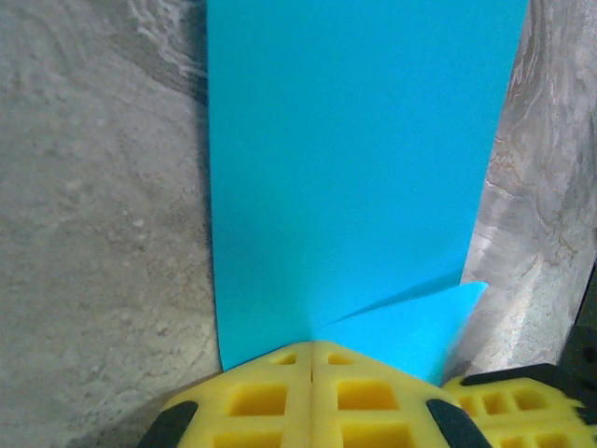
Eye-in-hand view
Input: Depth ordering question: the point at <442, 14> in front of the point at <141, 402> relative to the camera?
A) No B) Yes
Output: A
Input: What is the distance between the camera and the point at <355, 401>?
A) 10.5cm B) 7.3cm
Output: B
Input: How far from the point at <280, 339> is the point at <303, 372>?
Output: 1.3cm
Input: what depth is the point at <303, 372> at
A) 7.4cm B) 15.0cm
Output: A
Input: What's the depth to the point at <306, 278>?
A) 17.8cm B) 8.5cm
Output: B
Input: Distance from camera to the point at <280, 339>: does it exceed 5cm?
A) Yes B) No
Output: A
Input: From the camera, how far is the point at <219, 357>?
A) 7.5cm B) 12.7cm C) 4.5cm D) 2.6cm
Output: A
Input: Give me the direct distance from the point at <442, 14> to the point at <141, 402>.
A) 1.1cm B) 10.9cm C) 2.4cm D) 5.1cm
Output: B
